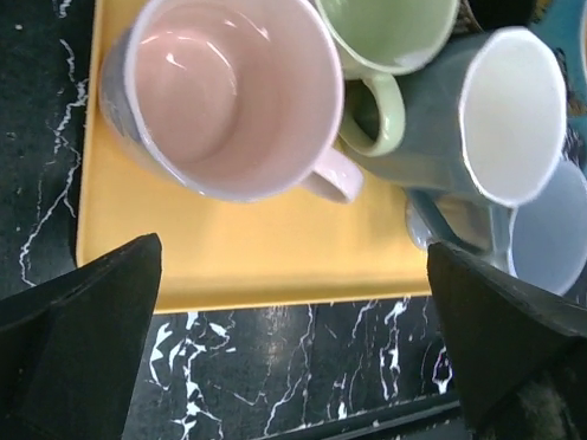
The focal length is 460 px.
The pink mug at (223,91) sits 13 centimeters from the gripper's fingertips.
Counting only the direction the gripper points, the yellow tray at (294,247) is ahead of the jaw tips by 8 centimeters.
